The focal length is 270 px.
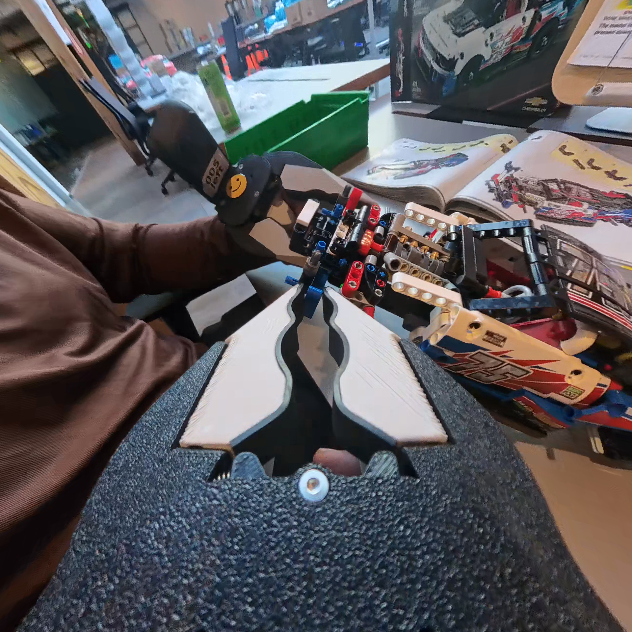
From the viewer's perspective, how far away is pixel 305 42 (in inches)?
113.69

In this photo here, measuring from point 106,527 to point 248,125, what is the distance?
97.0cm

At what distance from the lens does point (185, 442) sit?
6.3 cm

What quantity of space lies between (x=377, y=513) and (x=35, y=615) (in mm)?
55

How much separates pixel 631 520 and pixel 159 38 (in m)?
7.739

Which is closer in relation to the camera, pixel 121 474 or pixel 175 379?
pixel 121 474

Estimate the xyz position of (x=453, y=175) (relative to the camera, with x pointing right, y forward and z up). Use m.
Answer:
(0.211, 0.409, 0.216)

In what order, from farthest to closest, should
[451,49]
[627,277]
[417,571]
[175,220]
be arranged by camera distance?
[175,220] → [451,49] → [627,277] → [417,571]

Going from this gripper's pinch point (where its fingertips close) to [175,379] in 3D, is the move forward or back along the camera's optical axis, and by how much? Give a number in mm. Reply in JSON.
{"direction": "forward", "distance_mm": 159}

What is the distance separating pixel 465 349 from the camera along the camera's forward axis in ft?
0.453

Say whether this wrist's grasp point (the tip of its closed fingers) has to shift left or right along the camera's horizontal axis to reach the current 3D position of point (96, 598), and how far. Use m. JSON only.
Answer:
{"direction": "left", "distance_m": 0.031}

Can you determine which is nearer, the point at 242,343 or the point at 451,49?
the point at 242,343

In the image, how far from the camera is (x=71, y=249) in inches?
13.26

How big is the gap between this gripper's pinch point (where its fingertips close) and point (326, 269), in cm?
1.5

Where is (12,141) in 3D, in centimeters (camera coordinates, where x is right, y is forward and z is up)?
(-389.6, 340.2, 224.5)

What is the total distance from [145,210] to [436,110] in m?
3.203

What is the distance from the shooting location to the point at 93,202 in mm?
3614

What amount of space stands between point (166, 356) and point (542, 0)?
80.7 cm

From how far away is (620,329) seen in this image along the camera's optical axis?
0.126 meters

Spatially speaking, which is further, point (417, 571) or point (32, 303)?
point (32, 303)

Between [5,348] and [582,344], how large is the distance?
1.280ft

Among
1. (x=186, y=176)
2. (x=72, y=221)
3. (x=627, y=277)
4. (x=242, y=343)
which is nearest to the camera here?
(x=242, y=343)

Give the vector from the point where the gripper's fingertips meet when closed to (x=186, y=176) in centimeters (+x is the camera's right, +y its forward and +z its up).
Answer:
(-11.2, 7.8, 10.7)

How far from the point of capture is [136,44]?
4929 mm

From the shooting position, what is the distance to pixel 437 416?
0.070 meters

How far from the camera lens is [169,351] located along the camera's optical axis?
1.125 feet

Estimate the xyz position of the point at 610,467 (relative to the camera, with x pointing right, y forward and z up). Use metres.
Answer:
(0.210, 0.189, -0.108)
